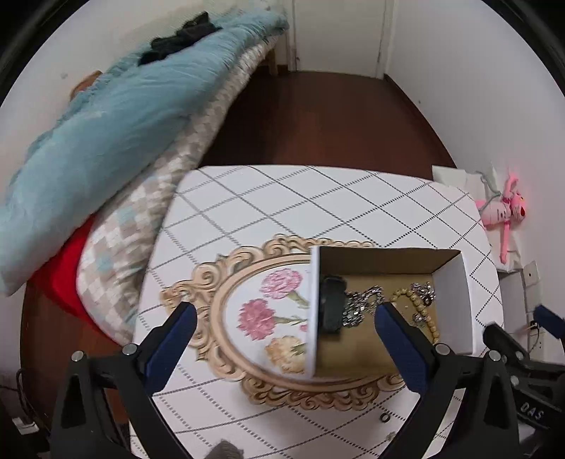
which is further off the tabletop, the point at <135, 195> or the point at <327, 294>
The point at <327, 294>.
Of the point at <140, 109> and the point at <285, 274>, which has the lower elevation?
The point at <285, 274>.
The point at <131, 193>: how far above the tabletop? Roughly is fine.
1 inch.
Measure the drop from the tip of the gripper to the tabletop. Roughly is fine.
5 inches.
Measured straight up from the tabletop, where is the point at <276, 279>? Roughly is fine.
0 inches.
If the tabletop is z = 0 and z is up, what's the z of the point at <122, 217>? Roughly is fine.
1 inch.
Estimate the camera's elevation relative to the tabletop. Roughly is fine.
10 inches.
